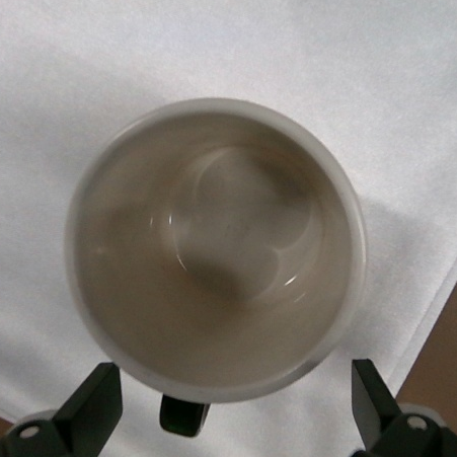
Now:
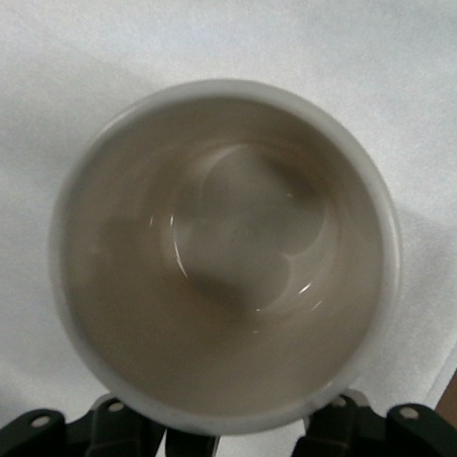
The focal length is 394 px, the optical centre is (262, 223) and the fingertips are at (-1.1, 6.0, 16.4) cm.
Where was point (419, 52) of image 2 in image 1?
[399, 30]
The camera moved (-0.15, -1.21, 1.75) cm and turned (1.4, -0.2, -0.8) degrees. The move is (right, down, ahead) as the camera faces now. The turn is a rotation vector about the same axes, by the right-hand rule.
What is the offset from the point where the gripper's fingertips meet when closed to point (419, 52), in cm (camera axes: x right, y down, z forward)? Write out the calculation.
Match in image 1: (399, 30)
Lens distortion: small
Corrected for the turn = (399, 30) rotated by (-1.4, 0.2, 0.8) degrees = (402, 43)
Parallax in x = 402 − 419 = -17 px
Pixels from centre = 402 − 262 = 140 px
Depth = (focal length × move right − pixels from centre × move ahead) / parallax = (394 × (-0.15) − 140 × 1.75) / (-17) = (-59.1 − 245) / (-17) = -304.1 / (-17) = 17.9 cm
Right of the camera = (x − centre x) × depth / focal length = (419 − 262) × 17.9 / 394 = 7.1 cm
Down from the camera = (y − centre y) × depth / focal length = (52 − 223) × 17.9 / 394 = -7.8 cm
From the fingertips = (right, down, depth) − fingertips = (7.1, -7.8, 17.9) − (-1.1, 6.0, 16.4) = (8.2, -13.8, 1.5) cm
Would the fingertips close on that exact spot? no
